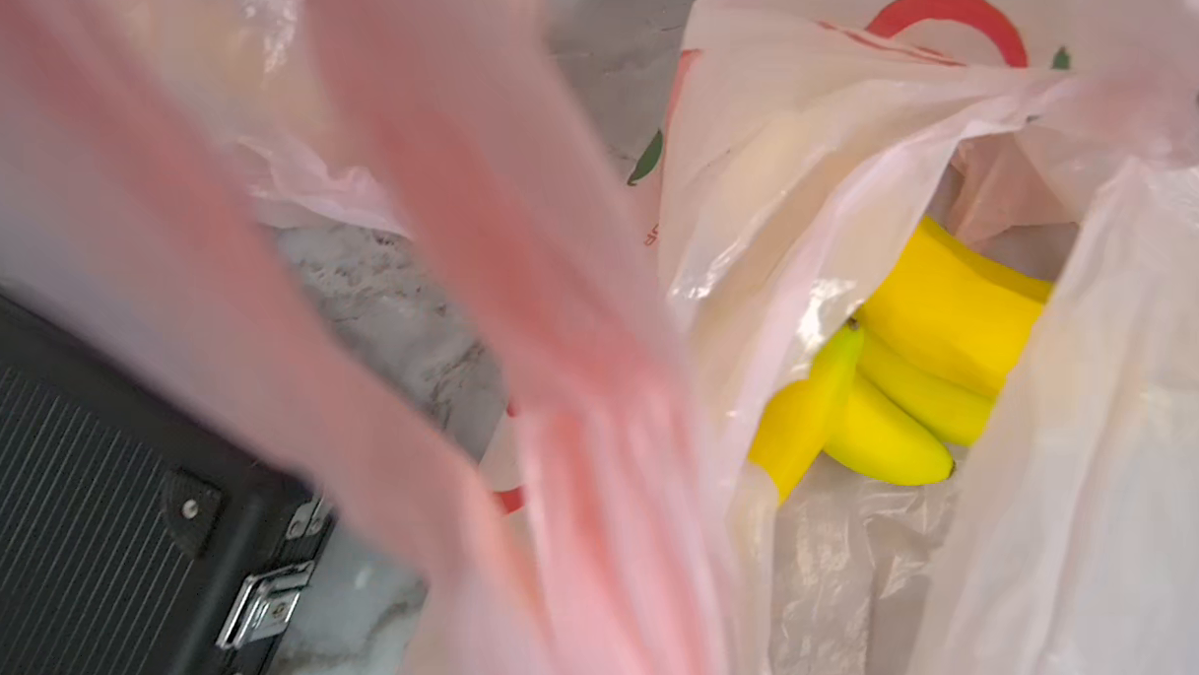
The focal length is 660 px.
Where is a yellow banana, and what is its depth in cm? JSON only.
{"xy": [880, 440], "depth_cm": 23.2}
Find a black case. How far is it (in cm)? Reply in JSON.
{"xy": [20, 568], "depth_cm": 24.7}
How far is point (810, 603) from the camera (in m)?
0.273
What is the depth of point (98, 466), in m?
0.249
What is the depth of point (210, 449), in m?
0.249
